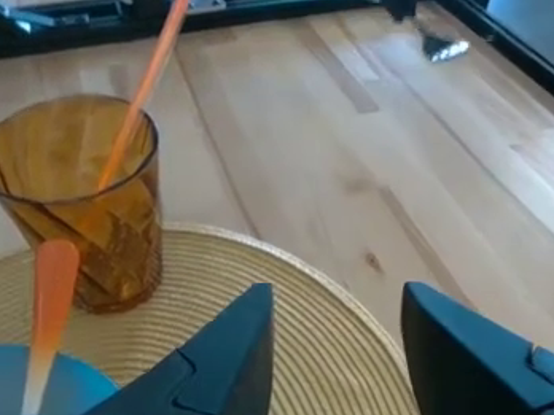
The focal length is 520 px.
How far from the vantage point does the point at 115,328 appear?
0.326 meters

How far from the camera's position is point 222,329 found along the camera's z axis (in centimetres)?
8.2

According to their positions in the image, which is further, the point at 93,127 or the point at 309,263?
the point at 309,263

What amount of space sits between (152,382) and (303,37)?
0.573 metres

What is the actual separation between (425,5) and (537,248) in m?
0.401

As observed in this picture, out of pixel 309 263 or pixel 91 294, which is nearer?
pixel 91 294

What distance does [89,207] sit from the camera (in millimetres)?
253

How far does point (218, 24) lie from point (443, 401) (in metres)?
0.578

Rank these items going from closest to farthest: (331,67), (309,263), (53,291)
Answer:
(53,291)
(309,263)
(331,67)

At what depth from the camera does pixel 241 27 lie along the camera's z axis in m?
0.607

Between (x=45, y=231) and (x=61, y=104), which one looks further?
(x=61, y=104)

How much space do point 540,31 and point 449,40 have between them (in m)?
2.108

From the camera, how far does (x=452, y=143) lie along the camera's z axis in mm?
464

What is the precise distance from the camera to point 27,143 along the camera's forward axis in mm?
293

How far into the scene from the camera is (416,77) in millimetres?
541

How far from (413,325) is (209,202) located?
32.0 centimetres

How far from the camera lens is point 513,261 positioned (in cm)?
37.0

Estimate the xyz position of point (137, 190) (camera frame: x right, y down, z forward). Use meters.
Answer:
(-0.070, -0.009, 0.268)

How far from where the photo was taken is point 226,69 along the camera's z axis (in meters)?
0.545

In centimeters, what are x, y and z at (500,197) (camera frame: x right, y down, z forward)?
(18.2, -0.8, 41.6)

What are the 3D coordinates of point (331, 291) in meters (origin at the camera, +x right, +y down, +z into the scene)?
(0.037, 0.056, 0.346)

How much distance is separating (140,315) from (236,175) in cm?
14.6

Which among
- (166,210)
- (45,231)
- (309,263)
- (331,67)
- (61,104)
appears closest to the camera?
(45,231)
